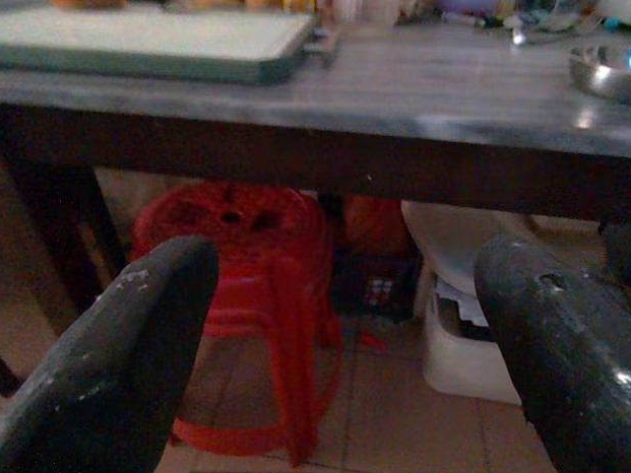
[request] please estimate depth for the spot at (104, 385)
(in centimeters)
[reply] Around 5.7 centimeters.
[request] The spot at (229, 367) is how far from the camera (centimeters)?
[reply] Around 91.4 centimeters.
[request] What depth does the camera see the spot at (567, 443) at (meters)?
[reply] Around 0.065 meters.
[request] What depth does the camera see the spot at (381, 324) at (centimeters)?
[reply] Around 103.4 centimeters.
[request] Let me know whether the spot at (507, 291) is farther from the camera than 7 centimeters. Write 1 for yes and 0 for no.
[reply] 1
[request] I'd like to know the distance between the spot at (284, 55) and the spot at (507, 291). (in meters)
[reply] Around 0.333 meters.
